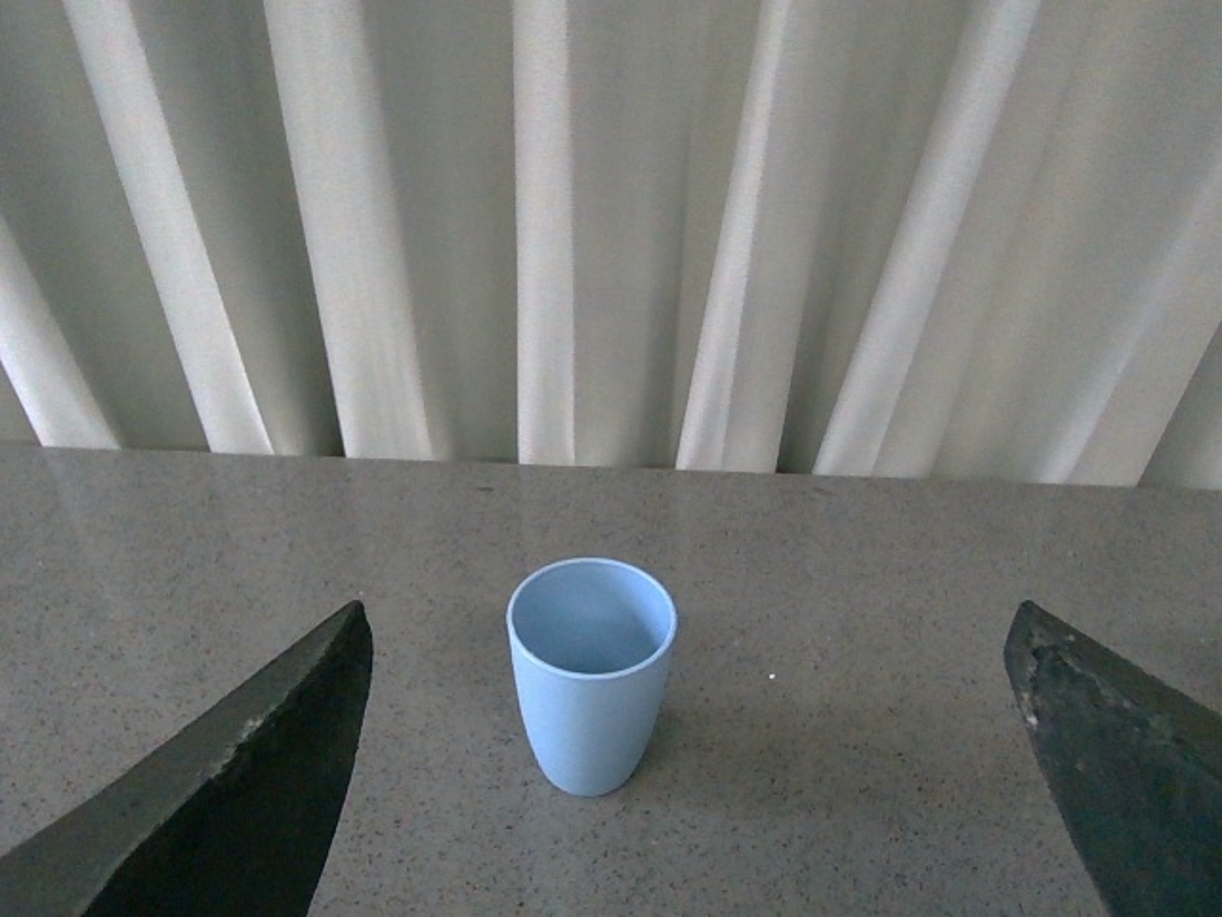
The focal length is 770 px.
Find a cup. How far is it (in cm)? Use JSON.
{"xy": [592, 621], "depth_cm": 40.4}
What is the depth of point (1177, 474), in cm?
66.2
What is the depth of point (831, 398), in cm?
63.3
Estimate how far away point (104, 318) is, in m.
0.63
